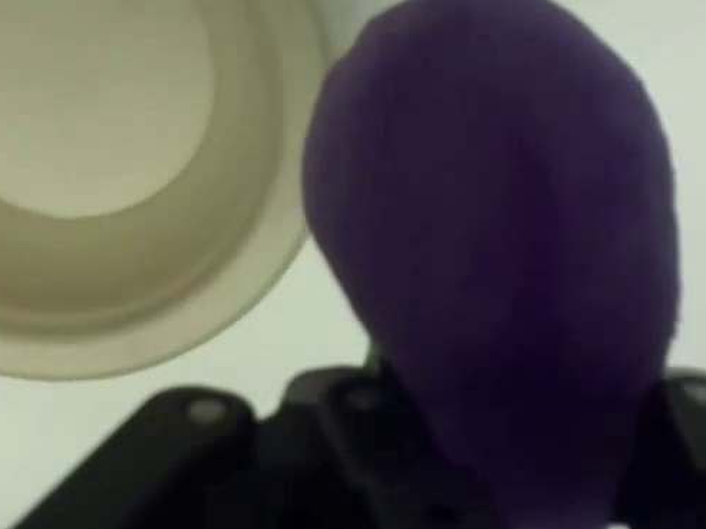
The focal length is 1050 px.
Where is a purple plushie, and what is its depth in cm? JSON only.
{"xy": [490, 158], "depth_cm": 12.6}
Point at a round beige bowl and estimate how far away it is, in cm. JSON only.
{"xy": [25, 40], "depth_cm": 29.3}
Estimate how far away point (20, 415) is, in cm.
34.9
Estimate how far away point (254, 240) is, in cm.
27.7
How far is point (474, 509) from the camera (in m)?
0.098
